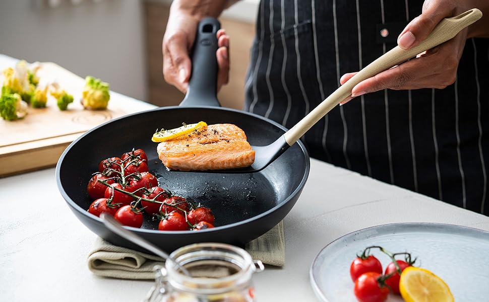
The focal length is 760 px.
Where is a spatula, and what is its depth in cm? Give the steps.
Position in the image: (344, 91)
Endpoints: (205, 172), (475, 8)
Size in pixels = sqrt((475 - 205)^2 + (172 - 8)^2) = 316 px
True size ≈ 32.2 cm
Depth = focal length * true size / size in pixels = 760 * 32.2 / 316 = 77.4 cm
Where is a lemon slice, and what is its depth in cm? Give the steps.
Position in the image: (176, 132)
Endpoints: (151, 139), (206, 124)
Size in pixels = sqrt((206 - 151)^2 + (139 - 124)^2) = 57 px
True size ≈ 6.4 cm
Depth = focal length * true size / size in pixels = 760 * 6.4 / 57 = 85.3 cm
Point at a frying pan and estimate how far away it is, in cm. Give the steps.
Position in the image: (209, 189)
Endpoints: (62, 157), (308, 171)
Size in pixels = sqrt((308 - 62)^2 + (171 - 157)^2) = 246 px
True size ≈ 26.8 cm
Depth = focal length * true size / size in pixels = 760 * 26.8 / 246 = 82.8 cm
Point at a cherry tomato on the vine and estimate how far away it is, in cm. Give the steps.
Position in the image: (395, 275)
Endpoints: (392, 292), (399, 260)
Size in pixels = sqrt((399 - 392)^2 + (292 - 260)^2) = 33 px
True size ≈ 2.8 cm
Depth = focal length * true size / size in pixels = 760 * 2.8 / 33 = 64.5 cm
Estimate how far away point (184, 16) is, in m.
1.075
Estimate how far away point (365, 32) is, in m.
0.979
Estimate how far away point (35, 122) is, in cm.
100.3
